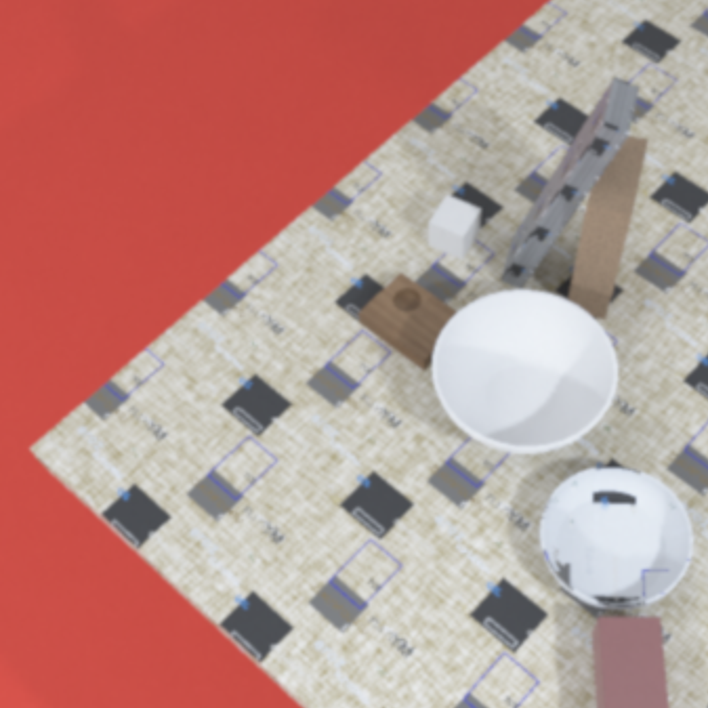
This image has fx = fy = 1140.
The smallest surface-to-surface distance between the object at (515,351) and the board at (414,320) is 0.020 meters.
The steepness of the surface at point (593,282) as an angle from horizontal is 90°.
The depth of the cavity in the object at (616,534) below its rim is 0.029 meters.
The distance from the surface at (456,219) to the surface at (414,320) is 0.111 meters.
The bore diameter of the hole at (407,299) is 0.027 meters.
